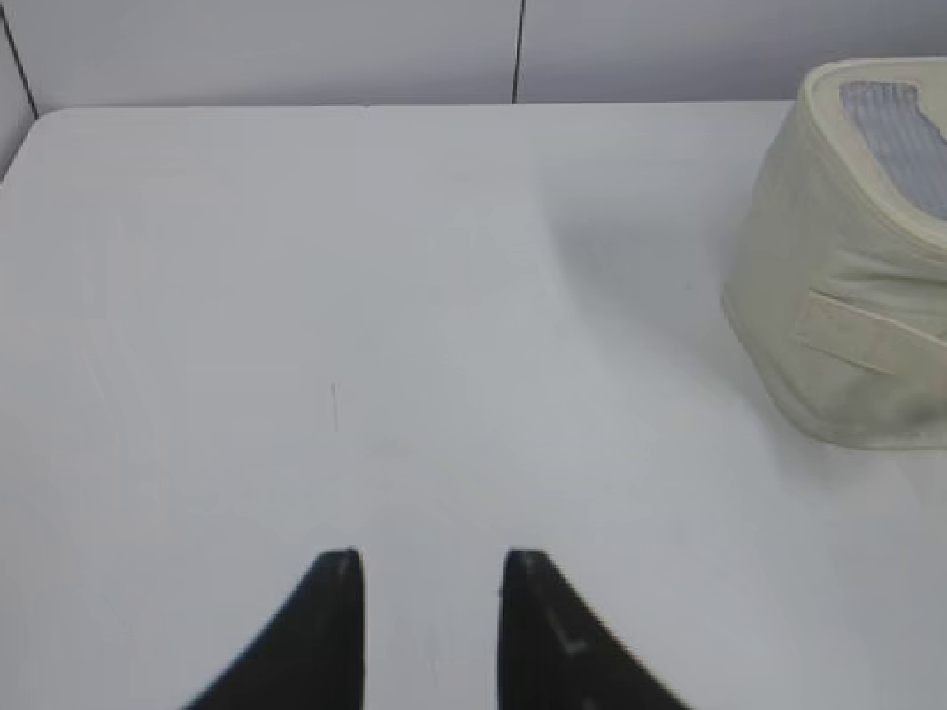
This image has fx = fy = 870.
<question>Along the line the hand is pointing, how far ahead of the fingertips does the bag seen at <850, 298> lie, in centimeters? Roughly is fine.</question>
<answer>31</answer>
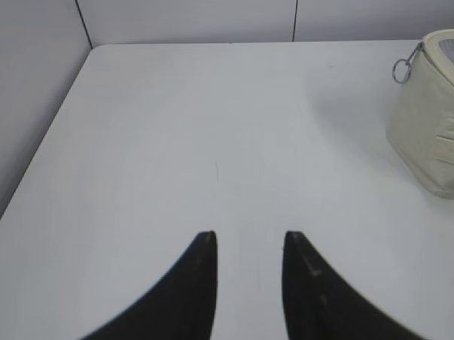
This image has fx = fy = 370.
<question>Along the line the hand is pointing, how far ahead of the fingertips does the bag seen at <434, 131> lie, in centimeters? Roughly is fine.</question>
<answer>31</answer>
